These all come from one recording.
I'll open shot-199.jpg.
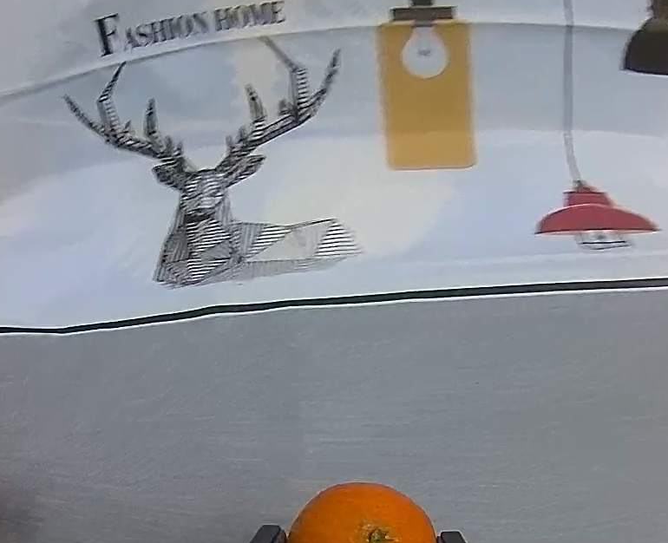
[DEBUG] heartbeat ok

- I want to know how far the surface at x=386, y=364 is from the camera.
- About 0.320 meters
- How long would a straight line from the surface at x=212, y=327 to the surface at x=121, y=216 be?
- About 0.144 meters
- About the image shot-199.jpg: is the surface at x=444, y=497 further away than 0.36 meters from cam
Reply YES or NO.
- NO
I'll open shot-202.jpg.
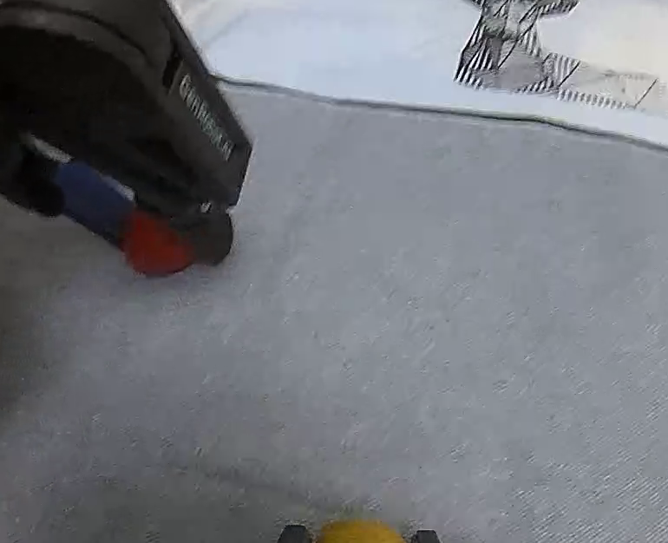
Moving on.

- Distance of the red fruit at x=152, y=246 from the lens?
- About 0.230 meters
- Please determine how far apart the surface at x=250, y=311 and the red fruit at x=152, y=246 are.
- About 0.043 meters
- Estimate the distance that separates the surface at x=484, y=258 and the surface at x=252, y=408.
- About 0.104 meters
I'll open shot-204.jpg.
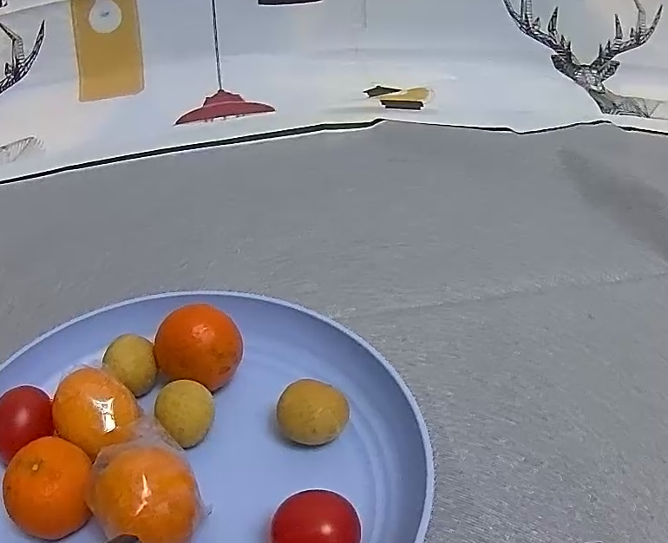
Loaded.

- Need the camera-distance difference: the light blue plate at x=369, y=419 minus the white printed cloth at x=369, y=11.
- About -0.316 meters
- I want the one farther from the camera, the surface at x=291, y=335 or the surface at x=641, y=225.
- The surface at x=641, y=225
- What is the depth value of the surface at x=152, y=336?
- About 0.304 meters
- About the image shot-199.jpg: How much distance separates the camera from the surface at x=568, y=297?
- About 0.344 meters
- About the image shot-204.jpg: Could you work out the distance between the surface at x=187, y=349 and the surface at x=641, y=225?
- About 0.302 meters
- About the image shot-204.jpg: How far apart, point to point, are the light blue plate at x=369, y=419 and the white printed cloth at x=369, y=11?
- About 0.443 meters
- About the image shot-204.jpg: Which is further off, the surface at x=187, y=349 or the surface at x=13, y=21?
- The surface at x=13, y=21
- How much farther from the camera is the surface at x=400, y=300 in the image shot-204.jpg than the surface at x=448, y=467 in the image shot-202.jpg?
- 0.161 meters
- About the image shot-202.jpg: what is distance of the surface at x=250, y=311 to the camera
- About 0.230 meters
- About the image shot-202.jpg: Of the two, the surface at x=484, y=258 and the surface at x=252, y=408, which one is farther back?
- The surface at x=484, y=258
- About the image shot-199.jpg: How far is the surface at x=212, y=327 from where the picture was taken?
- About 0.353 meters
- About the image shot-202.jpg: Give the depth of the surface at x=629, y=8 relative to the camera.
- About 0.364 meters
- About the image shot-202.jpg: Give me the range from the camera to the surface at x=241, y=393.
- About 0.206 meters
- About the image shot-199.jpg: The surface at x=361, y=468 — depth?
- About 0.276 meters
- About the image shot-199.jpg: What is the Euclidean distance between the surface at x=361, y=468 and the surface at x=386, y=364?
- About 0.062 meters
